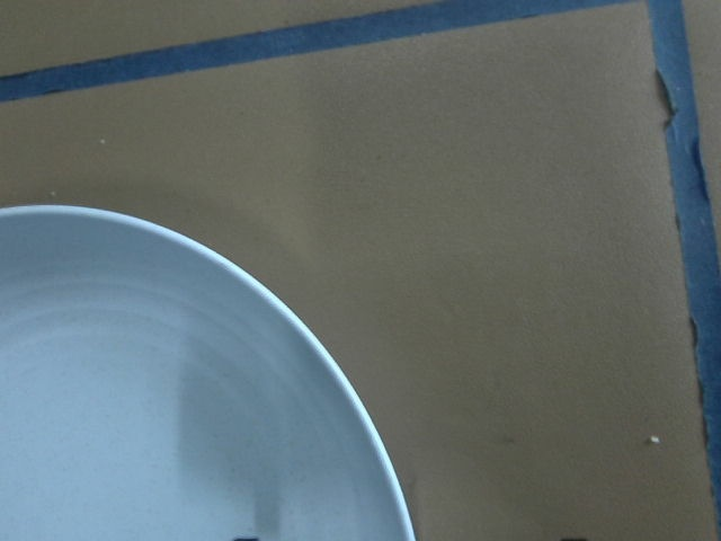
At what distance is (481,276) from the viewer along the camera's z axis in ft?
0.547

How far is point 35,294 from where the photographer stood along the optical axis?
17.4 centimetres

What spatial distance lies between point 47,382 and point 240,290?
8.0 centimetres

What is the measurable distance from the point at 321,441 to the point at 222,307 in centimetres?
5.1

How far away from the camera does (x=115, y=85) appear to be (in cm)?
18.8

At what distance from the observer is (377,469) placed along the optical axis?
149 millimetres

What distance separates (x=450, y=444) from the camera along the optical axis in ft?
0.542

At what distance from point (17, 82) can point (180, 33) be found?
0.216ft

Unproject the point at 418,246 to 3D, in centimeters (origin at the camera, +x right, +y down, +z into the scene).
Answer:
(1.8, -0.7, 17.0)

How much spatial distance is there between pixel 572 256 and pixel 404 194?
5.6 centimetres

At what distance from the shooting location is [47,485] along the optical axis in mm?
177

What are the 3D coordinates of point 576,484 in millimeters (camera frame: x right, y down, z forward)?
(66, 66, 159)

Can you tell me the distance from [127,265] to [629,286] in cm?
15.8

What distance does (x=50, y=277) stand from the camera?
0.172 m

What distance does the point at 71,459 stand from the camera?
0.579 ft

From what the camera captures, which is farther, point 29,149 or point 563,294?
point 29,149

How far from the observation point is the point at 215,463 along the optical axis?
170mm

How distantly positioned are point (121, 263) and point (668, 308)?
0.172 m

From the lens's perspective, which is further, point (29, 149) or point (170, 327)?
point (29, 149)

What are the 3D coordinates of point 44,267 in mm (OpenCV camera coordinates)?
(-104, 0, 170)
